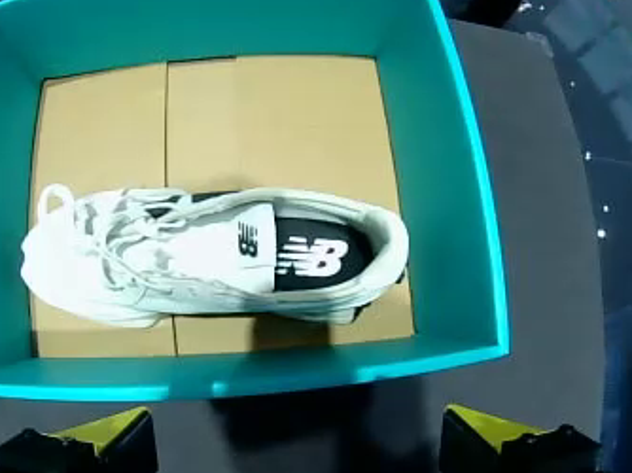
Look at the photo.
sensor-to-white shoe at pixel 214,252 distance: 240 millimetres
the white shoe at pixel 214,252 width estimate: 76 millimetres
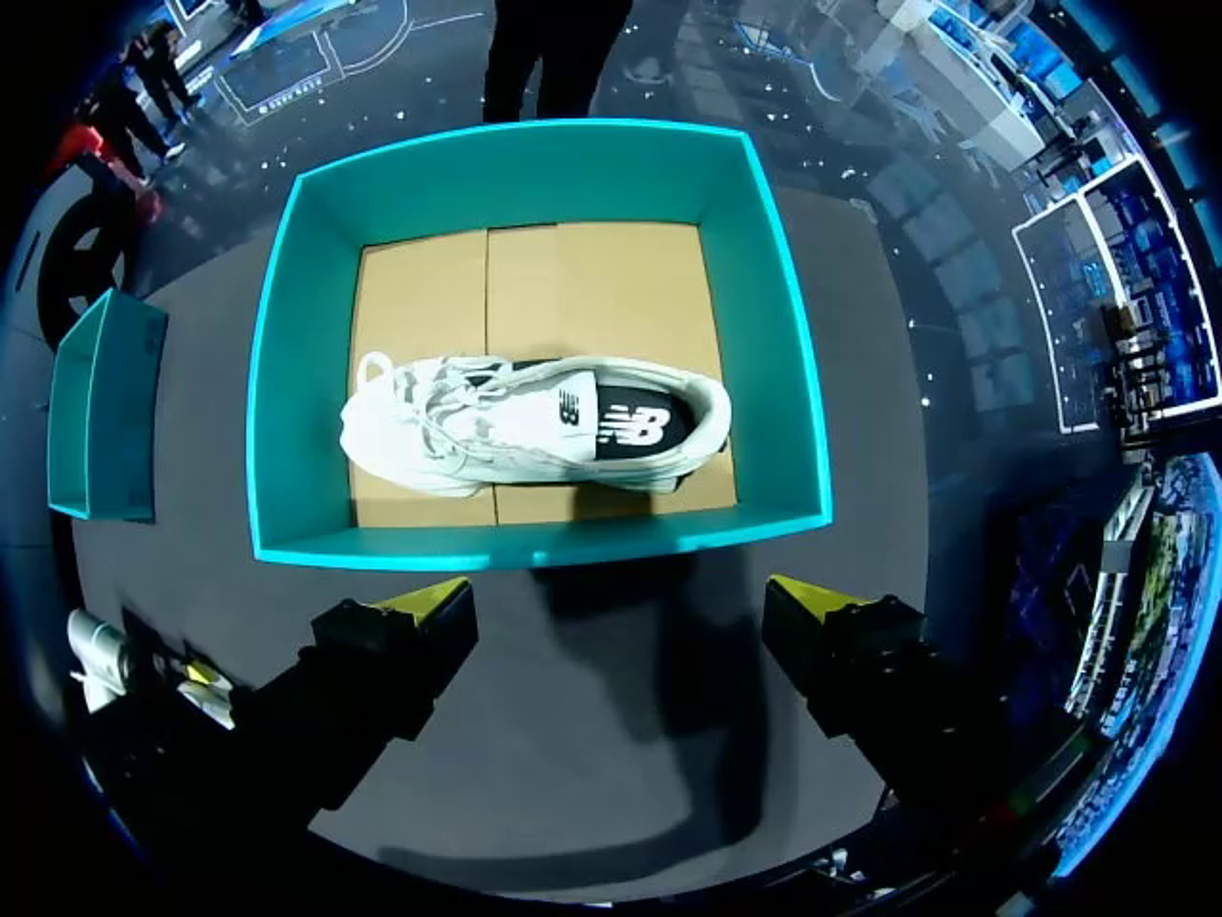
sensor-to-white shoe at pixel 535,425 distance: 240 millimetres
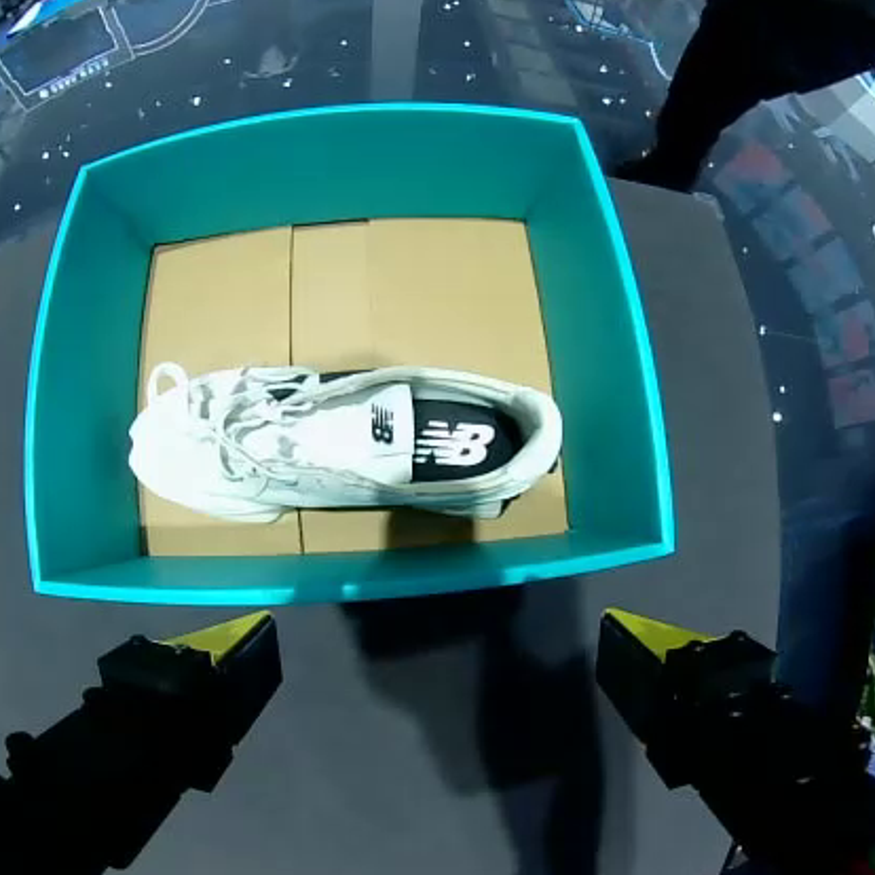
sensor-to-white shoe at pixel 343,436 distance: 240 millimetres
